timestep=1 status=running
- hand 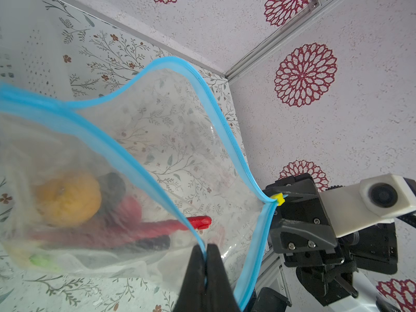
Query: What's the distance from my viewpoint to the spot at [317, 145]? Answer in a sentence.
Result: In this image, the depth of the spot at [317, 145] is roughly 0.627 meters.
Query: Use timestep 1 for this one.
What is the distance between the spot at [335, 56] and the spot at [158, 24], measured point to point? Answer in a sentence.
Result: The actual distance between the spot at [335, 56] and the spot at [158, 24] is close to 0.587 meters.
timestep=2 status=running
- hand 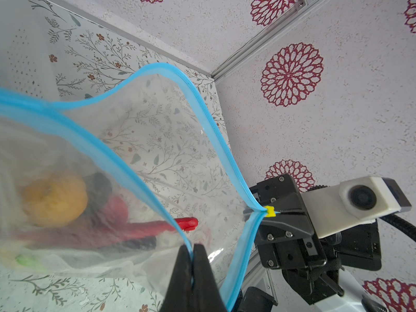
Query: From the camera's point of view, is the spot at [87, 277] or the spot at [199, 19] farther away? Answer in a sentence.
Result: Seen from the camera, of the spot at [199, 19] and the spot at [87, 277] the further one is the spot at [199, 19].
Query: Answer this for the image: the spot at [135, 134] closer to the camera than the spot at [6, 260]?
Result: no
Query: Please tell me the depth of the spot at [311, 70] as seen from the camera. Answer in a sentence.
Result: Looking through the camera, the spot at [311, 70] is about 0.634 meters away.
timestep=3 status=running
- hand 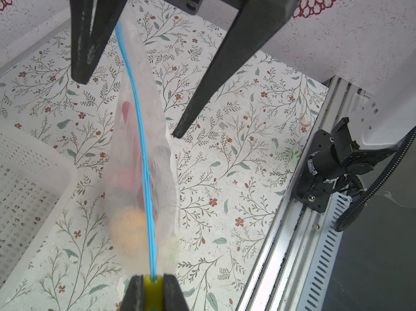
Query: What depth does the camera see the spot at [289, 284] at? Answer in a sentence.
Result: The range from the camera to the spot at [289, 284] is 0.439 meters.
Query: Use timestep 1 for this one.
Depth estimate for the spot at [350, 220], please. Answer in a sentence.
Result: The camera sees the spot at [350, 220] at a depth of 0.191 meters.
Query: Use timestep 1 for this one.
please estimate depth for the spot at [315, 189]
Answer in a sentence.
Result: From the lens, the spot at [315, 189] is about 0.207 meters away.
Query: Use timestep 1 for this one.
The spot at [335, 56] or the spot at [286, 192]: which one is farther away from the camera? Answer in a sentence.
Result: From the camera's viewpoint, the farther of the spot at [335, 56] and the spot at [286, 192] is the spot at [335, 56].
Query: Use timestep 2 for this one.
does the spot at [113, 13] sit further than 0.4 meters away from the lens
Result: yes
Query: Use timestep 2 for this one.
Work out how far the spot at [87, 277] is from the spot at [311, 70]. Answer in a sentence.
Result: The straight-line distance between the spot at [87, 277] and the spot at [311, 70] is 0.810 meters.
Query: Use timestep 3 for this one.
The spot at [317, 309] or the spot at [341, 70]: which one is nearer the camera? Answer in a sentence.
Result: Depth-wise, of the spot at [317, 309] and the spot at [341, 70], the nearer is the spot at [317, 309].
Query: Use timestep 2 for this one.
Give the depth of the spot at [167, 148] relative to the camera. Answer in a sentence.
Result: The distance from the camera to the spot at [167, 148] is 0.474 meters.
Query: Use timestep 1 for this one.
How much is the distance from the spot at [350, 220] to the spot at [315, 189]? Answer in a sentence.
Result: The distance of the spot at [350, 220] from the spot at [315, 189] is about 0.043 meters.
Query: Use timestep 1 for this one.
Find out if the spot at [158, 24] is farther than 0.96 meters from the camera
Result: no
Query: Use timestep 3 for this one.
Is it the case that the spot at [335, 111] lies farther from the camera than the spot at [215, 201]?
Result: yes
